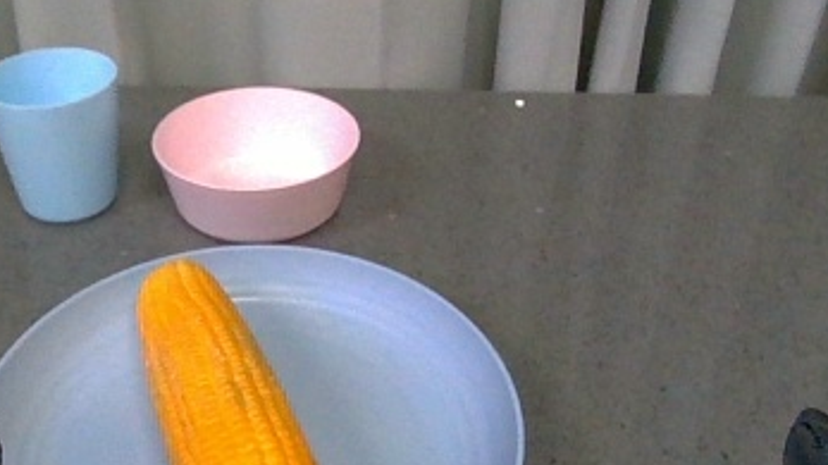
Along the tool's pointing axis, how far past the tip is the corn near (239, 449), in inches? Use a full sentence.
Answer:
The along-axis distance from the fingertips to the corn near (239, 449) works out to 7.3 inches.
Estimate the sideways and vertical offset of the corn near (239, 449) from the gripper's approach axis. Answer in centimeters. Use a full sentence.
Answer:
It's 3.5 centimeters to the left and 17.5 centimeters down in the gripper's frame.
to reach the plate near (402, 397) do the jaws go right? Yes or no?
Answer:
Yes.
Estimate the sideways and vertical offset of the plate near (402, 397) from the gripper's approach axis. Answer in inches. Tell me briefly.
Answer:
Go 1.3 inches to the right and 8.3 inches down.
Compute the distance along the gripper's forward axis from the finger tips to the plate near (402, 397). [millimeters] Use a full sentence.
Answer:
Moving straight along its axis, the tool tip reaches the level of the plate near (402, 397) after 257 millimeters.
